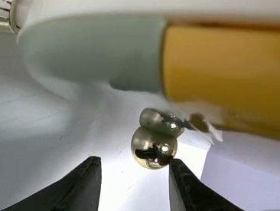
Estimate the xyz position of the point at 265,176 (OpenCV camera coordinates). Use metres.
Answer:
(0.247, 0.139, 0.577)

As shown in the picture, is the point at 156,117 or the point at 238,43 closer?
the point at 238,43

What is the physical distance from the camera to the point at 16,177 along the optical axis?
0.497 ft

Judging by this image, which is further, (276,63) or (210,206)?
(210,206)

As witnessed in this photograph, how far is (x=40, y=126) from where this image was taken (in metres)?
0.16

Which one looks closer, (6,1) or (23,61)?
(6,1)

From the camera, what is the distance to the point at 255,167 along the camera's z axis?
57.8 cm

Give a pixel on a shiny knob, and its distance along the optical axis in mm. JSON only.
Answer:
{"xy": [154, 147], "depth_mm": 136}

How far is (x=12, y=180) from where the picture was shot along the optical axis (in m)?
0.15

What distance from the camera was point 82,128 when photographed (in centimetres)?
19.1

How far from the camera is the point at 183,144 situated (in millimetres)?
411

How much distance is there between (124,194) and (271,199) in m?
0.42

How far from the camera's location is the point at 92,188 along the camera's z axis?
12.4 centimetres

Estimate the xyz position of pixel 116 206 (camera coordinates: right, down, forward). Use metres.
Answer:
(-0.021, 0.092, 0.266)

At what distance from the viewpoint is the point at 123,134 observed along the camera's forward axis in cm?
24.3

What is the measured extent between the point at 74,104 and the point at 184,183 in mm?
98

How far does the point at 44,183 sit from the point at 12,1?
0.11m

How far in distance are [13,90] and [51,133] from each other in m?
0.04
